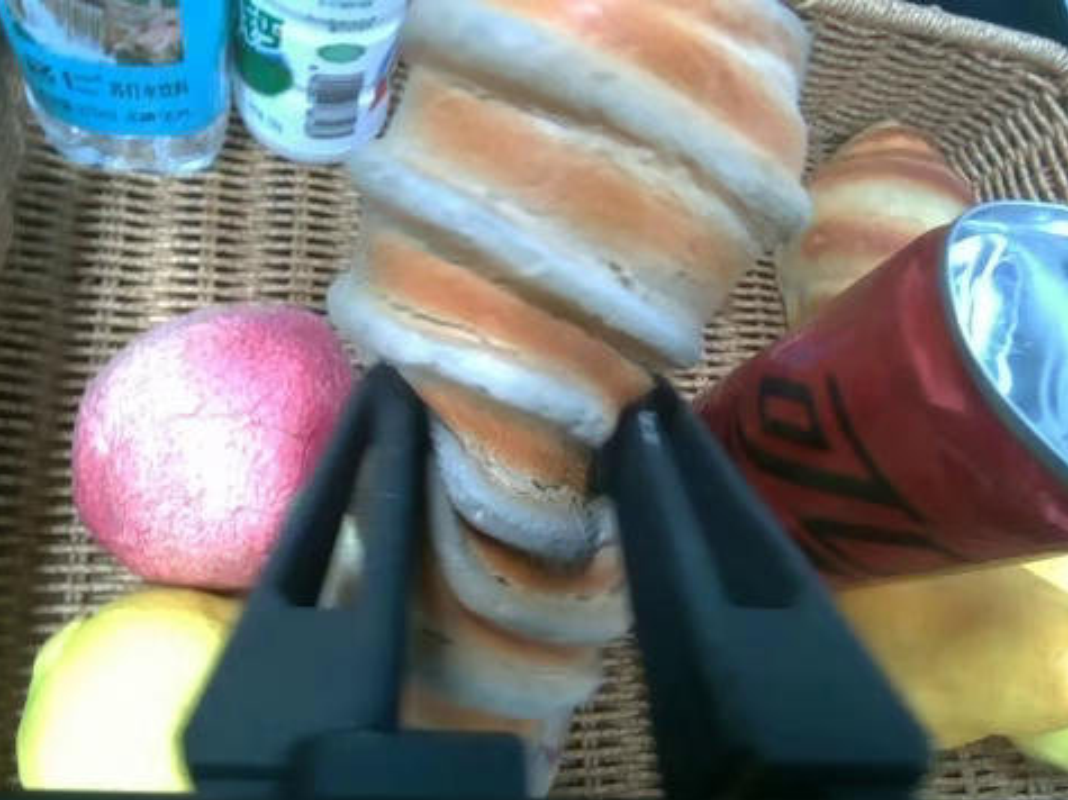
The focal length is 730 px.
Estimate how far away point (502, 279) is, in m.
0.098
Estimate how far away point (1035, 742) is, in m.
0.224
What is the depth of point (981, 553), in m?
0.123
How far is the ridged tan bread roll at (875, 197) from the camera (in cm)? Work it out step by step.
Physical size ≈ 7.4 cm
Edge pixels: (777, 265), (940, 153)
Apparent size = √((940 − 777)² + (265 − 153)²) = 198 px
Distance from the camera = focal length × physical size / apparent size = 730 × 7.4 / 198 = 27.3 cm
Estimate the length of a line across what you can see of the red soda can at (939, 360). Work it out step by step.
Physical size ≈ 5.7 cm
Edge pixels: (921, 236), (969, 565)
Apparent size = √((969 − 921)² + (565 − 236)²) = 332 px
